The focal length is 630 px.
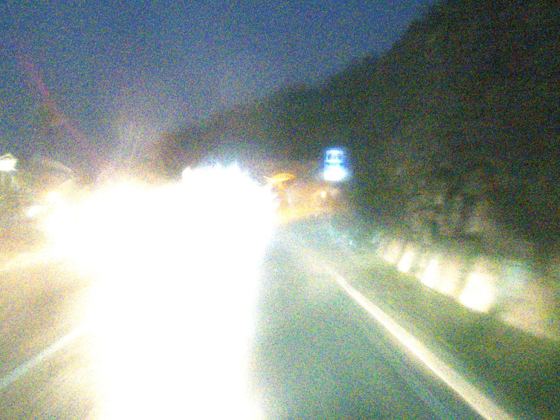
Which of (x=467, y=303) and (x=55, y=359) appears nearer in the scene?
(x=55, y=359)

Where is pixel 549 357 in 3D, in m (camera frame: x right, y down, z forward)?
(2.56, 1.33, 6.09)

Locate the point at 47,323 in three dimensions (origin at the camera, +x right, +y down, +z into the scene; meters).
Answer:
(-2.97, 1.39, 7.92)

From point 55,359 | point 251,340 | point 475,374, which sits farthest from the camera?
point 251,340

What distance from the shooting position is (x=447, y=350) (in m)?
6.38

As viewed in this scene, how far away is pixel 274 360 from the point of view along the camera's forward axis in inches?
258

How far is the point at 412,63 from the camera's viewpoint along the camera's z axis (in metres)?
23.4

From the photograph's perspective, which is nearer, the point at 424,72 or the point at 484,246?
the point at 484,246

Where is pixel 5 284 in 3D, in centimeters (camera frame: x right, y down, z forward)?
(-502, 131, 1129)

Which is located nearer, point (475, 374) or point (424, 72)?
point (475, 374)

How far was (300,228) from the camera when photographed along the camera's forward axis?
25.9 metres

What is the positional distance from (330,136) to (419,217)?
12.3 meters

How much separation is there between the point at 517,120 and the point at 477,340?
411 centimetres

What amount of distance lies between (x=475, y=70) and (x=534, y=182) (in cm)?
679

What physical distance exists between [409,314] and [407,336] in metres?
0.85

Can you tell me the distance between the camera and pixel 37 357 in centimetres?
622

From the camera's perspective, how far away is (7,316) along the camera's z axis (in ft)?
27.3

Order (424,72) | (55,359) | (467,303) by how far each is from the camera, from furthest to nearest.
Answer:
(424,72)
(467,303)
(55,359)

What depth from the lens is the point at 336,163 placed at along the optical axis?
25.7 metres

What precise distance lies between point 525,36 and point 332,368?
8.58 m

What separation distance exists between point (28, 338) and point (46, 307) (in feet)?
6.54

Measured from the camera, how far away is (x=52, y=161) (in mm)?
21209

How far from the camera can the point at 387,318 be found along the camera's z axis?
854cm
